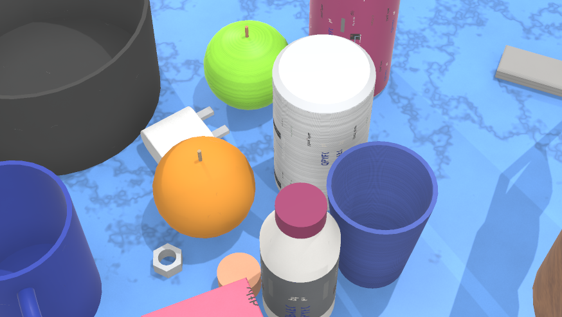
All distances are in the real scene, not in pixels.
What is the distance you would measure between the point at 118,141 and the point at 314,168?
0.161 meters

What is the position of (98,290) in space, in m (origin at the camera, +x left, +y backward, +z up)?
(0.123, -0.586, -0.088)

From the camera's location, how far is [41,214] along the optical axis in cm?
58.3

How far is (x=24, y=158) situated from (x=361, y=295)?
0.858 feet

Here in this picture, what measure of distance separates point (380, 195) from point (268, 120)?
0.130 m

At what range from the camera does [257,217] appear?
2.071 ft

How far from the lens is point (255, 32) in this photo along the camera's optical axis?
65.0 cm

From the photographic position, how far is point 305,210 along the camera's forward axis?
0.494 metres

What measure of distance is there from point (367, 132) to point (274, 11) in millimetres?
208

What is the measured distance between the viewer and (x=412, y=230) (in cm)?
52.3

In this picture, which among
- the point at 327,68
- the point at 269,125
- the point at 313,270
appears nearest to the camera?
the point at 313,270

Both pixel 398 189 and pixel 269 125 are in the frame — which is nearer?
pixel 398 189

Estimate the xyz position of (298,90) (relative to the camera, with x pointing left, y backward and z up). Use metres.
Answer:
(-0.011, -0.542, 0.042)

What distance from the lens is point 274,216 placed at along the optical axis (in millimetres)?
512

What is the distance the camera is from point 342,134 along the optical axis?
1.830 feet

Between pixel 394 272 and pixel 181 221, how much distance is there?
14.6cm

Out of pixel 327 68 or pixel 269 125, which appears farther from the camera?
pixel 269 125

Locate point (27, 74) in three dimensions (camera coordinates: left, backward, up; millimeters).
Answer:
(205, -706, 68)

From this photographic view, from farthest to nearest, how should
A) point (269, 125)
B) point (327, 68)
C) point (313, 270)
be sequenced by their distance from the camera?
1. point (269, 125)
2. point (327, 68)
3. point (313, 270)

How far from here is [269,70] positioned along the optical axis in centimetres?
64.3

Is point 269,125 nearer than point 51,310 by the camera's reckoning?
No

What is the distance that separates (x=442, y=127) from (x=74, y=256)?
304 millimetres

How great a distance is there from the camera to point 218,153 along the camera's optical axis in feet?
1.920
